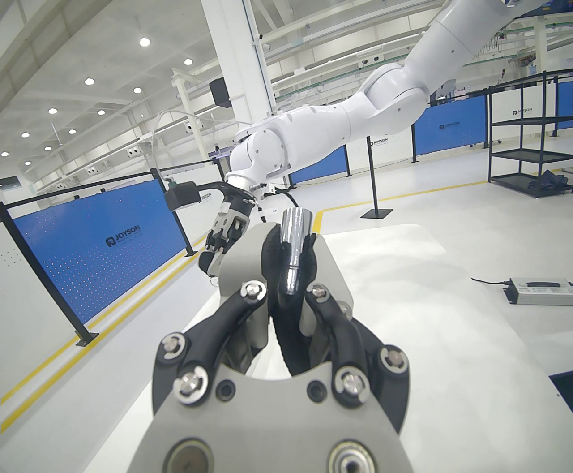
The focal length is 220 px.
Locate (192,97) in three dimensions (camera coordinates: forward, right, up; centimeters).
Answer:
(517.0, -202.1, 353.3)

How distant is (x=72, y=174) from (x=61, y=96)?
1.757m

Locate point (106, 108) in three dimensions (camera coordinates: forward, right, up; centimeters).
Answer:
(499.7, -415.2, 326.9)

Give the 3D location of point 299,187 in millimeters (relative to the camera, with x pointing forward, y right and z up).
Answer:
(5493, 642, 1367)

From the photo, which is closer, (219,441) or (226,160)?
(219,441)

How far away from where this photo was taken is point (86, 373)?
1.350 meters

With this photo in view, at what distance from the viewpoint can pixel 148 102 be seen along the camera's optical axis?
5200 millimetres

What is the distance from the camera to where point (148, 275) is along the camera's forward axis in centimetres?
238.0

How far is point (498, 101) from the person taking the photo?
3.457 m

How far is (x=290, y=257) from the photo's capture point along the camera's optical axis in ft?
0.399

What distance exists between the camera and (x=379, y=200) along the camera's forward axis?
2.953m

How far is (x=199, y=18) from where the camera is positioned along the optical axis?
13.055ft

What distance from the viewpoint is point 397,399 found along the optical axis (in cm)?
5.9

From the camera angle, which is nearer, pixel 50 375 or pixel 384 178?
pixel 50 375

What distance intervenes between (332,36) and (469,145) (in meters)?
3.799

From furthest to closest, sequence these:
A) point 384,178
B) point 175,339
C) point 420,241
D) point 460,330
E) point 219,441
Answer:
1. point 384,178
2. point 420,241
3. point 460,330
4. point 175,339
5. point 219,441

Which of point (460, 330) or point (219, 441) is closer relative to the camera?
point (219, 441)

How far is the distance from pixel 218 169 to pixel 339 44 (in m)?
4.462

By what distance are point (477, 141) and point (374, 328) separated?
228.92 inches

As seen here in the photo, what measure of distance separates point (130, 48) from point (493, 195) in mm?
6777

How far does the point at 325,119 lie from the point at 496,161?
165.61 inches

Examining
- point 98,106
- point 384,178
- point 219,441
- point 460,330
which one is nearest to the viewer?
point 219,441

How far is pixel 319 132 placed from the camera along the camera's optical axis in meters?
0.392
